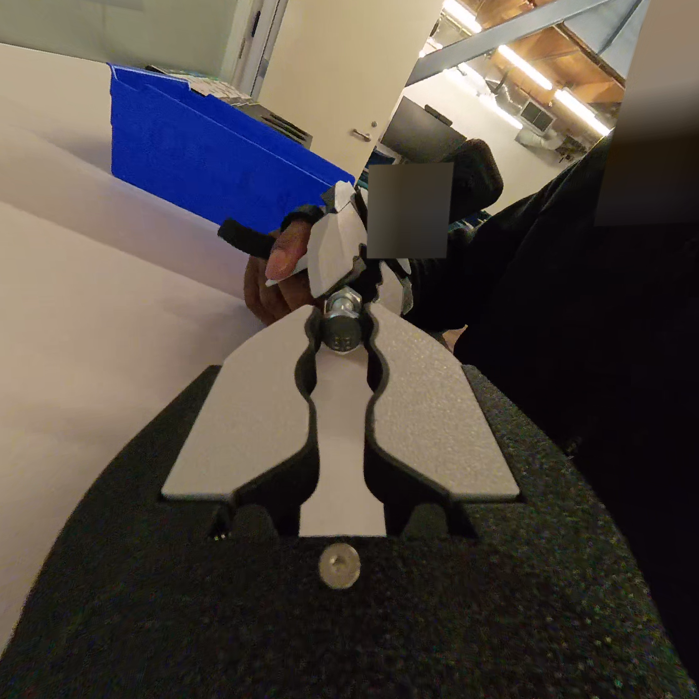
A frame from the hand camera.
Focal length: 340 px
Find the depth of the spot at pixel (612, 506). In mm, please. 226
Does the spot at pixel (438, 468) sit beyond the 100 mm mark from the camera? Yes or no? No.
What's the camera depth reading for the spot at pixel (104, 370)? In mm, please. 179
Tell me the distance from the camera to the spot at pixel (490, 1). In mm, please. 4457
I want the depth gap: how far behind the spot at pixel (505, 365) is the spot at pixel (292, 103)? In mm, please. 2077
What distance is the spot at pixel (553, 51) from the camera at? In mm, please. 4352
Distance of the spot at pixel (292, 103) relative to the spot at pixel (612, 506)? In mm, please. 2968
